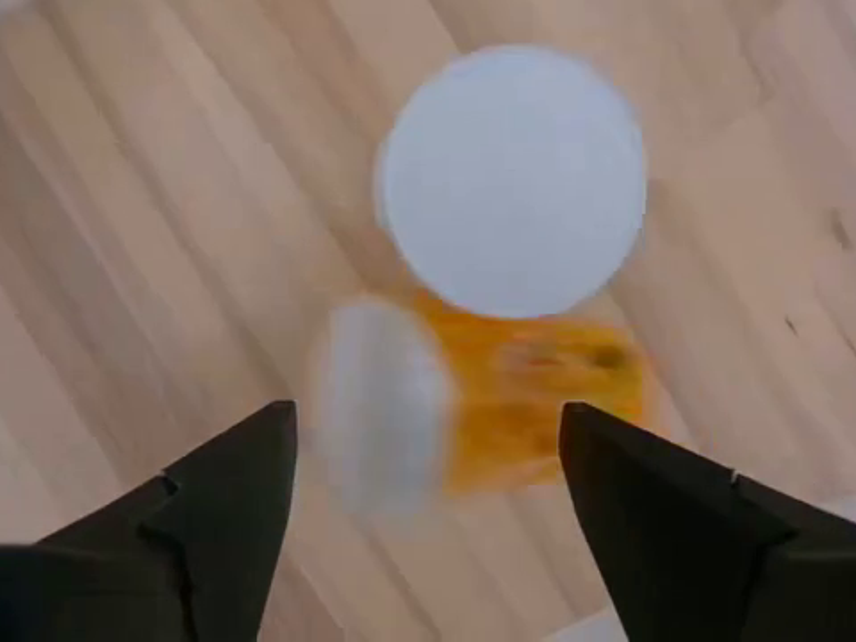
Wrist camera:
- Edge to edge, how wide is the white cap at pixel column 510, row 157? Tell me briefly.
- I'd put it at 4.5 cm.
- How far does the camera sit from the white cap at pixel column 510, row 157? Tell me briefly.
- Looks like 9.6 cm.
